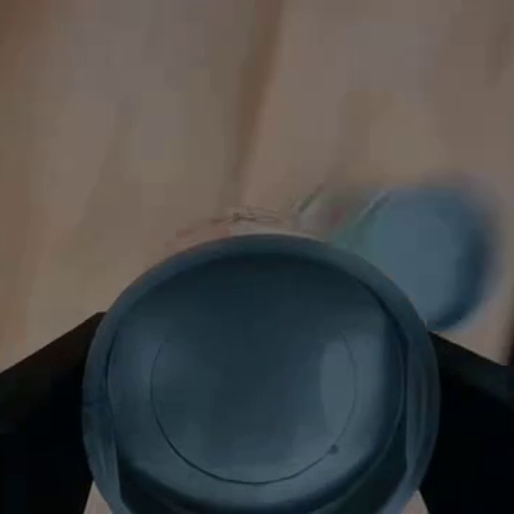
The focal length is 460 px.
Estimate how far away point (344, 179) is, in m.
0.245
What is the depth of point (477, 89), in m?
0.254
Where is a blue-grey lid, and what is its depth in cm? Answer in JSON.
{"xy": [261, 383], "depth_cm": 8.2}
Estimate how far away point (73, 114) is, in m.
0.209
